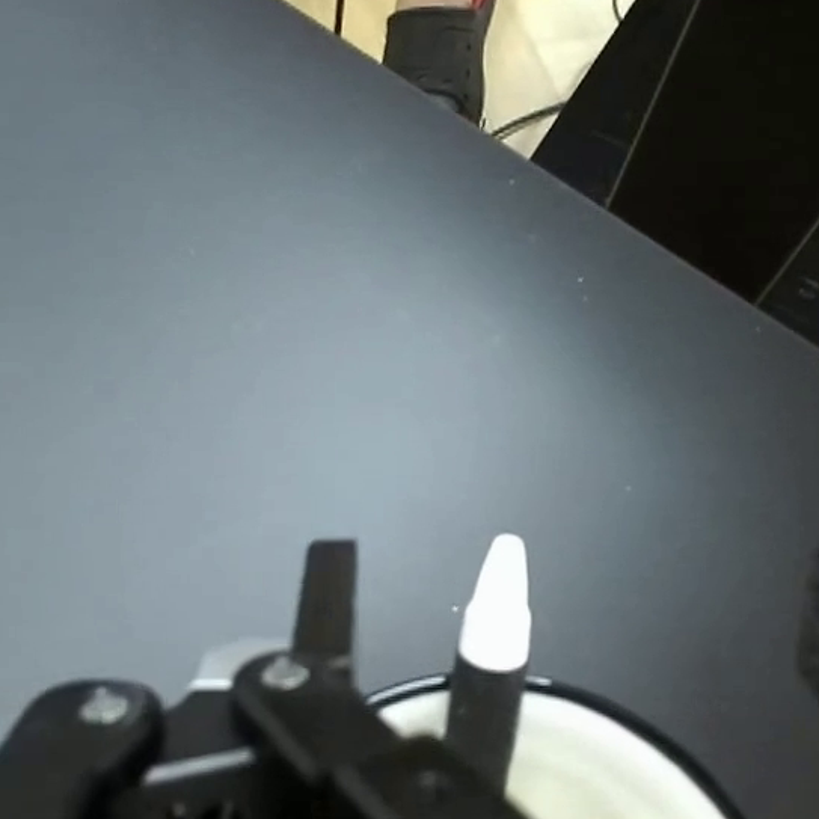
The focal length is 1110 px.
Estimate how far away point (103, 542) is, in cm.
27.3
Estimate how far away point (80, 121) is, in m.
0.321
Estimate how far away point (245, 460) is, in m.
0.284
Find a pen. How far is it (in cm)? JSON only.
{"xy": [493, 659], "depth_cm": 16.2}
